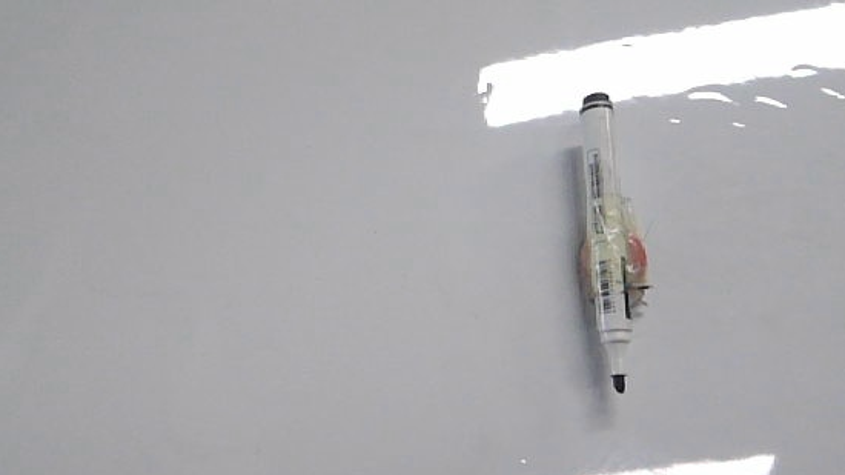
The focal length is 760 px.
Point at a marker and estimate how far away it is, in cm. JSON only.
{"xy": [607, 226], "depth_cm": 33.1}
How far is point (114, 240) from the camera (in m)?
0.360
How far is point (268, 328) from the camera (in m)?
0.348
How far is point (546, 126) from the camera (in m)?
0.372
